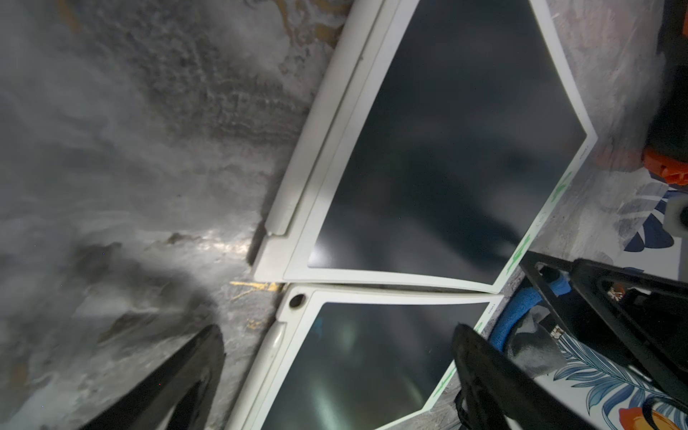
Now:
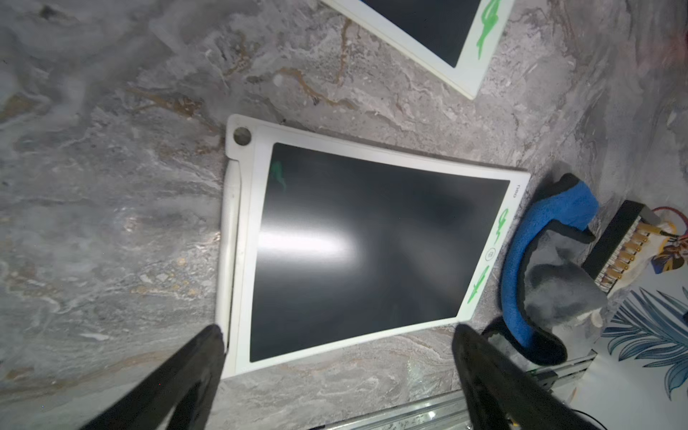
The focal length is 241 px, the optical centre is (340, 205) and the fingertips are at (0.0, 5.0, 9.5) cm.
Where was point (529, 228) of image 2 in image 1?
[518, 309]
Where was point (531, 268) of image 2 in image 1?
[515, 337]
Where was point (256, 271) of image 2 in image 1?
[283, 384]
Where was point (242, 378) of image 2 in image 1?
out of view
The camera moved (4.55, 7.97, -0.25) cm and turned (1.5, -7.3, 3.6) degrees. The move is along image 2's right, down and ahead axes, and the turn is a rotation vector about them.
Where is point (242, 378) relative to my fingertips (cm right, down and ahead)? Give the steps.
Match in image 1: out of view, so can't triangulate
Depth by eye ≈ 17.6 cm
Right of the camera ≈ -7.1 cm
Down from the camera ≈ 11.9 cm
From the fingertips = (right, down, depth) − fingertips = (-7.1, 11.9, 17.6) − (0.0, 5.0, 9.5) = (-7.1, 6.9, 8.1) cm
Between the fingers? no
